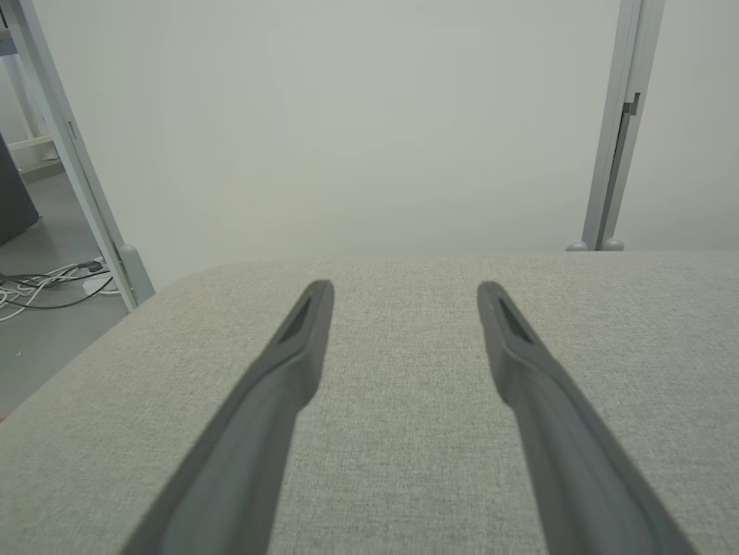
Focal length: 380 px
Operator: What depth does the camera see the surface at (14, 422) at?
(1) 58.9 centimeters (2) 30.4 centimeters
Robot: 2
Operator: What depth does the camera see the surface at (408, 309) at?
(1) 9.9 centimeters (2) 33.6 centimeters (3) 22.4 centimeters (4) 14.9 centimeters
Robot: 2
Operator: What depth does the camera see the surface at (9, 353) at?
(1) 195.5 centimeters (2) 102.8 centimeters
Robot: 2
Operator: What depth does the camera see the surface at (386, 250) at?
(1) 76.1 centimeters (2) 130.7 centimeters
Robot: 1
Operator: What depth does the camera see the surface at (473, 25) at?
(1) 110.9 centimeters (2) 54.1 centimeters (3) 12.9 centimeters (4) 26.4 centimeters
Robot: 2
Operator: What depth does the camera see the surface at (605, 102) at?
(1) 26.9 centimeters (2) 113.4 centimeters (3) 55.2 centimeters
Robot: 3
